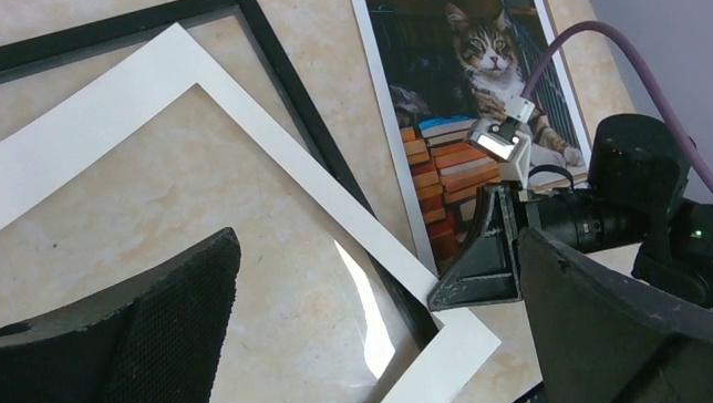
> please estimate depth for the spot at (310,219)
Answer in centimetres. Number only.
44.5
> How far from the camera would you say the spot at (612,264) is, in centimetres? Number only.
59.7
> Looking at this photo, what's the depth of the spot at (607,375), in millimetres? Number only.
89
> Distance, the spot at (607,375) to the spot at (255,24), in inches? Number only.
17.2
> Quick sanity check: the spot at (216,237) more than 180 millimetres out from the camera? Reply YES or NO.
NO
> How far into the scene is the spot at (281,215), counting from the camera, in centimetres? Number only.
43.4
